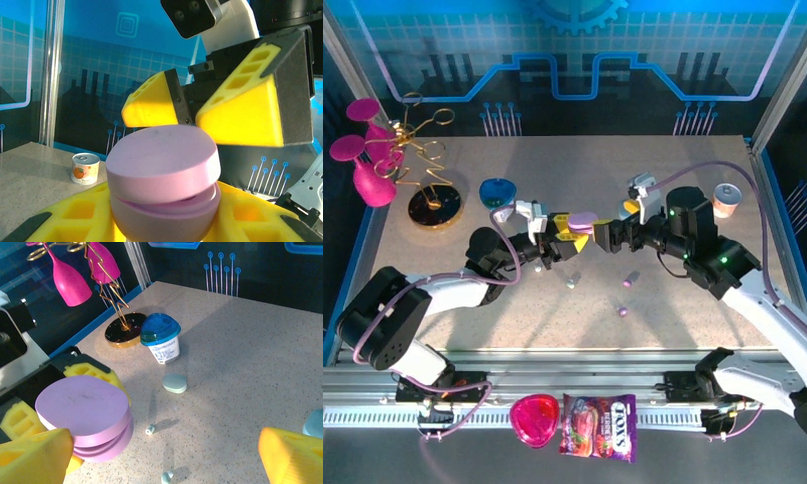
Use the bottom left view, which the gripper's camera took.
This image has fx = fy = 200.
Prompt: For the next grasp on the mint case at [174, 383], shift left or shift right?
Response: Right.

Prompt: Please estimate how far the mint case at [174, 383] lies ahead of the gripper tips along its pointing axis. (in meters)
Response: About 0.317 meters.

